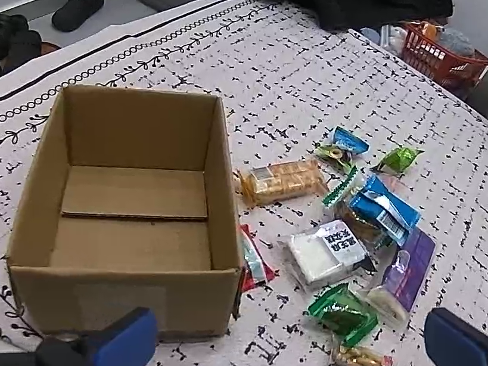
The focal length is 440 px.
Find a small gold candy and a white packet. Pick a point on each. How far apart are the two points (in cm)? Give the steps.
Small gold candy: at (361, 361), depth ≈ 34.5 cm
White packet: at (326, 250), depth ≈ 40.0 cm
Gap in the image plane ≈ 9.0 cm
Depth gap = 40.0 − 34.5 = 5.5 cm
Distance = √(gap in the image plane² + depth gap²) = √(9.0² + 5.5²) = 10.5 cm
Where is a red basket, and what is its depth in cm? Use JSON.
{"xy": [441, 53], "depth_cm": 74.0}
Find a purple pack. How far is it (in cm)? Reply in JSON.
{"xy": [407, 268], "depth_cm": 40.7}
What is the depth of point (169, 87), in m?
0.54
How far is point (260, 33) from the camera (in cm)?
67.8
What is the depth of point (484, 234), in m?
0.52
